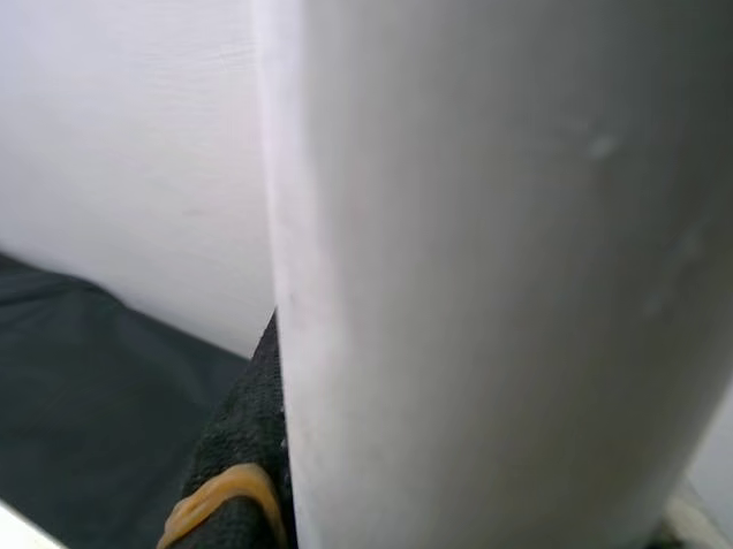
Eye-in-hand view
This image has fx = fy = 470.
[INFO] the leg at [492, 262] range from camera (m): 0.05
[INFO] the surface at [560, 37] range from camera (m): 0.04
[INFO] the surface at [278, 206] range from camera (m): 0.06
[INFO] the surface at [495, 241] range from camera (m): 0.05
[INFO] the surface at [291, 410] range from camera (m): 0.07
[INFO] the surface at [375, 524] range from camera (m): 0.06
